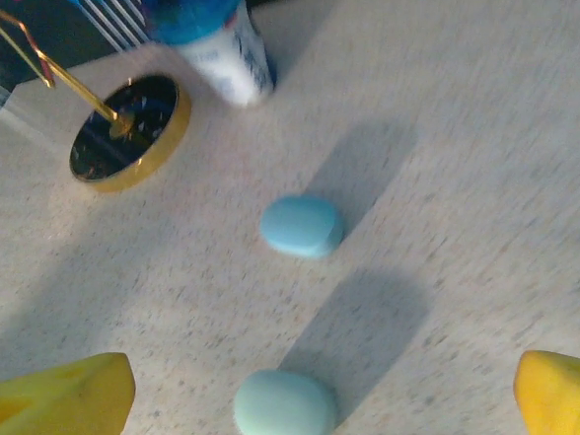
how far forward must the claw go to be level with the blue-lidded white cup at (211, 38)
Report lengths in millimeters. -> 270
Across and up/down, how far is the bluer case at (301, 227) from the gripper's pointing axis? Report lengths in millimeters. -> left: 13, down: 43
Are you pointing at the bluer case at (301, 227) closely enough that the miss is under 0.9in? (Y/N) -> N
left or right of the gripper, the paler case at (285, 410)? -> left
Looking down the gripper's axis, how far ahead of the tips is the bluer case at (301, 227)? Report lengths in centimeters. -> 16.9
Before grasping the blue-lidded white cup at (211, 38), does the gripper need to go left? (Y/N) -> Y
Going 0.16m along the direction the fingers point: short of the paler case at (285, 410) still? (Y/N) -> N
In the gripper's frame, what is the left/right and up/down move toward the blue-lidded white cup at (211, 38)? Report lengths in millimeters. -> left: 86, up: 73
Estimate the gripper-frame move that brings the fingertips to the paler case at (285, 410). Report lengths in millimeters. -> left: 19, down: 112, forward: 78
